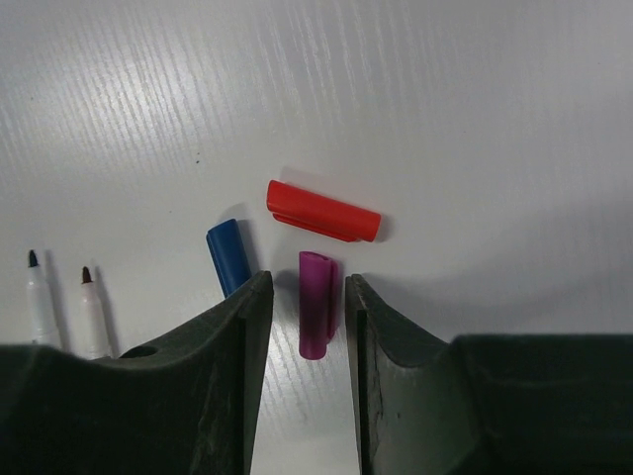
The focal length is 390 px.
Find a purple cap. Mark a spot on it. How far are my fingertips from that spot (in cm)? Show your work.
Where the fingertips would meet: at (315, 278), depth ≈ 14.9 cm
Purple cap: at (319, 281), depth ≈ 14.6 cm
Ahead = object depth - fingertip depth = 14.6 - 14.9 = -0.3 cm
Right of the fingertips ≈ 0.2 cm
Down from the fingertips ≈ 0.1 cm
Total distance = √(ahead² + right² + down²) = √((-0.3)² + 0.2² + 0.1²) = 0.4 cm
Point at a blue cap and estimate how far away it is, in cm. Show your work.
Location: (223, 237)
Edges: (213, 262), (244, 253)
Apparent size = √((244 - 213)² + (262 - 253)²) = 32 px
Physical size ≈ 1.2 cm
Depth = focal length × physical size / apparent size = 390 × 1.2 / 32 = 14.6 cm
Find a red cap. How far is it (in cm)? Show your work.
Location: (295, 207)
Edges: (267, 197), (376, 232)
Apparent size = √((376 - 267)² + (232 - 197)²) = 114 px
Physical size ≈ 4.1 cm
Depth = focal length × physical size / apparent size = 390 × 4.1 / 114 = 14.0 cm
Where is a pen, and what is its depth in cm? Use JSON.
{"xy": [45, 333], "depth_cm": 17.2}
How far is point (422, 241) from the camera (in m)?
0.145
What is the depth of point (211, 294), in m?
0.159
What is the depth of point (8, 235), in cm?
16.5
